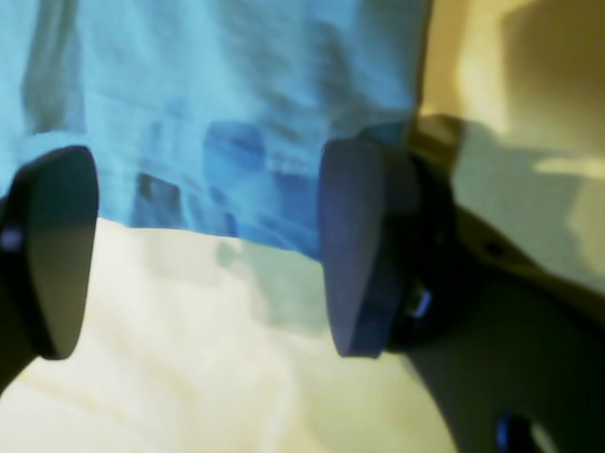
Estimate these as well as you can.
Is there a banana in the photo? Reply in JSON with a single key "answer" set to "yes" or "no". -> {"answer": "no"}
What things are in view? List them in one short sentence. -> A piece of blue fabric, a pale surface beneath it and the dark fingers of a gripper are in view.
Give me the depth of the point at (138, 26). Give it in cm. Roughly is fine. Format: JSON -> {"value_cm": 15}
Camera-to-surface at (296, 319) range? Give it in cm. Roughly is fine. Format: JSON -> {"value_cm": 18}
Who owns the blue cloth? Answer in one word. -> Unknown
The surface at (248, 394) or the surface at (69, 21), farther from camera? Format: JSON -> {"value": "surface at (248, 394)"}
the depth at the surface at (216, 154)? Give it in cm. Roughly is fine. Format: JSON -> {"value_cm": 16}
